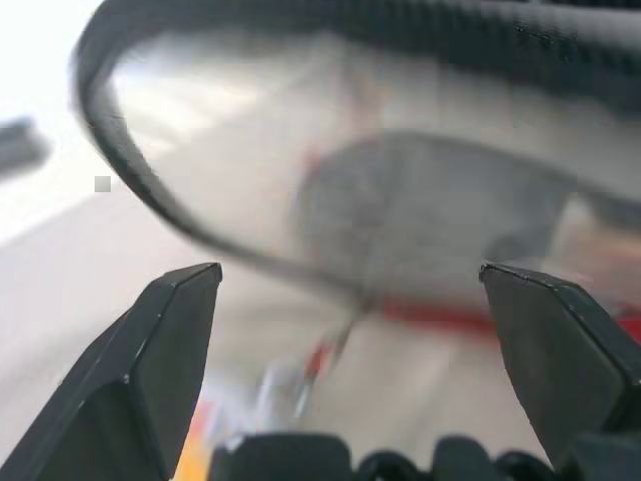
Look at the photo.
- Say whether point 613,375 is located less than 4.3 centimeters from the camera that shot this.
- No.
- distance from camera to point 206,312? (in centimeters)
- 9.4 centimeters.
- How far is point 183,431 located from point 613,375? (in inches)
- 2.9 inches.
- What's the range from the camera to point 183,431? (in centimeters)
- 7.5 centimeters.
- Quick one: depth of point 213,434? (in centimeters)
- 16.3 centimeters.
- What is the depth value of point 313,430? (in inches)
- 6.4 inches.
